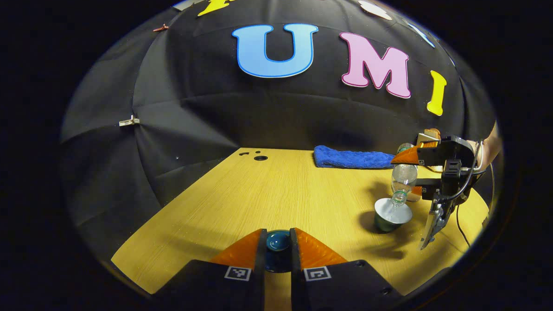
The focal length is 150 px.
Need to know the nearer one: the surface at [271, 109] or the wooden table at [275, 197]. The wooden table at [275, 197].
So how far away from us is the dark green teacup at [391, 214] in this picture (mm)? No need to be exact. 196 mm.
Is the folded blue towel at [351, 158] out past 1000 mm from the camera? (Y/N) N.
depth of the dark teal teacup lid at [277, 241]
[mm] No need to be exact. 113 mm.
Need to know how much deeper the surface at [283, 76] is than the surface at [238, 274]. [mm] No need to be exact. 428 mm.
